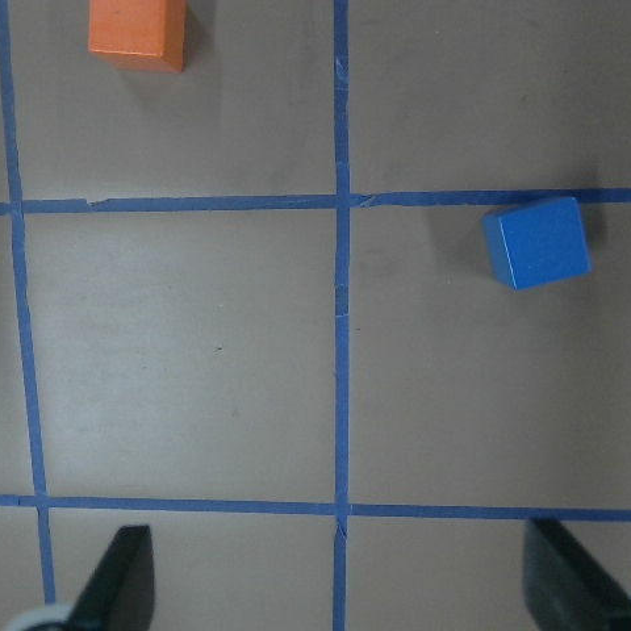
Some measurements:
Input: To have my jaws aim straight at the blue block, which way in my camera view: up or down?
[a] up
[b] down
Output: a
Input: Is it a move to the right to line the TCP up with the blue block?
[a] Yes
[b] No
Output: a
